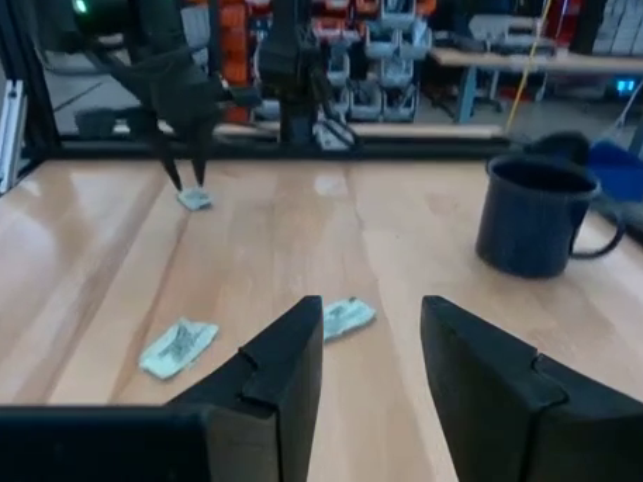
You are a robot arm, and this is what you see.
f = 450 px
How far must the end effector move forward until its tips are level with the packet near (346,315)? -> For the fingertips to be even with the packet near (346,315), the arm must advance 226 mm.
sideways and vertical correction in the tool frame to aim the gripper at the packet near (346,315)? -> In the gripper's frame, pointing the fingers straight at the packet near (346,315) calls for a shift of 5 mm right and 134 mm down.
